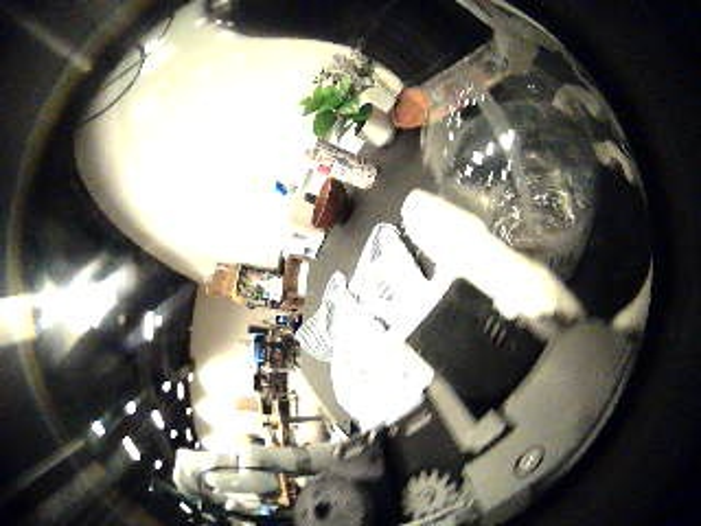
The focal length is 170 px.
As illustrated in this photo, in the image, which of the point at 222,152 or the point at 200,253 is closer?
the point at 222,152

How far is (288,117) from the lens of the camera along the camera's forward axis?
48.2 centimetres

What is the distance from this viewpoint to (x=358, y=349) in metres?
0.19

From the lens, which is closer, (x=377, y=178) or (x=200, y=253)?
(x=377, y=178)

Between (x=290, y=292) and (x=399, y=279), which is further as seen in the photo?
(x=290, y=292)

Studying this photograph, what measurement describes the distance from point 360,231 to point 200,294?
266.35 inches

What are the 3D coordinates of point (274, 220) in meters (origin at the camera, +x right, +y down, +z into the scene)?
(-0.540, -0.291, 1.137)

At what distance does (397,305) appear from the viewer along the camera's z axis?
193 millimetres

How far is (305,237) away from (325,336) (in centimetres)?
45.7

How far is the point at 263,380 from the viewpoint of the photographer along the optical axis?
13.359ft

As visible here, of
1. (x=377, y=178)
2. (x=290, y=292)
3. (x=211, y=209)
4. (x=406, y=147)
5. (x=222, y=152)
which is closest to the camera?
(x=406, y=147)

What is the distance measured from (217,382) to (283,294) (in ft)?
17.62

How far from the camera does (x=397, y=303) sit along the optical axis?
19.9 cm

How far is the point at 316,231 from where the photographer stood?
68.6cm

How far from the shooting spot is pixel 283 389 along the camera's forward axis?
391.8 centimetres

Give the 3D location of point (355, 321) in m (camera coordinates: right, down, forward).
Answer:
(0.011, 0.089, 0.233)

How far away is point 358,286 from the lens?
0.34 metres

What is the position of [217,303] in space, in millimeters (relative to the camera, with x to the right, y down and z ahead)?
(-4473, 1494, 4639)

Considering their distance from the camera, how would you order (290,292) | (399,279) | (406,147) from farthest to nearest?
(290,292)
(406,147)
(399,279)

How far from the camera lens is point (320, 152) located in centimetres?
33.8

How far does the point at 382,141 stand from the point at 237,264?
8.198 feet

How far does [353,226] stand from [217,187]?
985 mm
